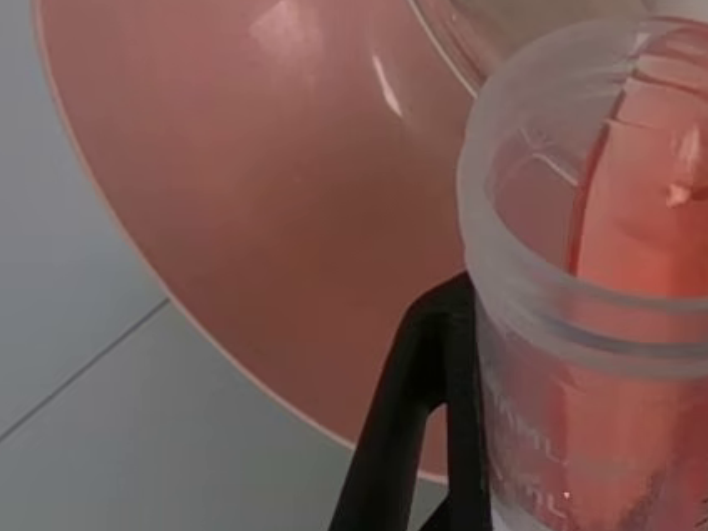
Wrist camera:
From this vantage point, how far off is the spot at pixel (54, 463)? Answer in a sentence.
In this image, the depth of the spot at pixel (54, 463) is roughly 43.9 centimeters.
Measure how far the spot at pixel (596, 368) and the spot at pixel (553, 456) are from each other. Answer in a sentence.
Going straight from the spot at pixel (596, 368) to the spot at pixel (553, 456) covers 1.6 centimeters.
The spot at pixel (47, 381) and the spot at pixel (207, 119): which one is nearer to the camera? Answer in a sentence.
Looking at the spot at pixel (47, 381) and the spot at pixel (207, 119), what sits nearer the lens is the spot at pixel (207, 119).
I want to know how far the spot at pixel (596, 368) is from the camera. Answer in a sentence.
The estimated depth of the spot at pixel (596, 368) from the camera is 9.3 centimeters.
